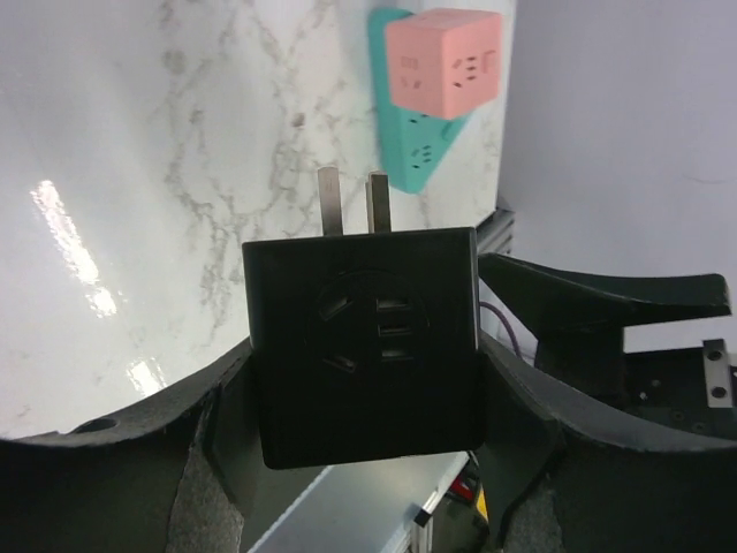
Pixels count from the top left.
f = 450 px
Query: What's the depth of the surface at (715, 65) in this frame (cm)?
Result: Its depth is about 49.2 cm.
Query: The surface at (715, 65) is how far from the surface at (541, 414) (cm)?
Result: roughly 60.2 cm
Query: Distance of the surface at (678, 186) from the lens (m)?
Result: 0.573 m or so.
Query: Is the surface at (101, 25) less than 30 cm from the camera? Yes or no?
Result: yes
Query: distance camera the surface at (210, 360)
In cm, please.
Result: Looks like 33.1 cm.
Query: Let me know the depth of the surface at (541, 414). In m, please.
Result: 0.074 m, roughly.
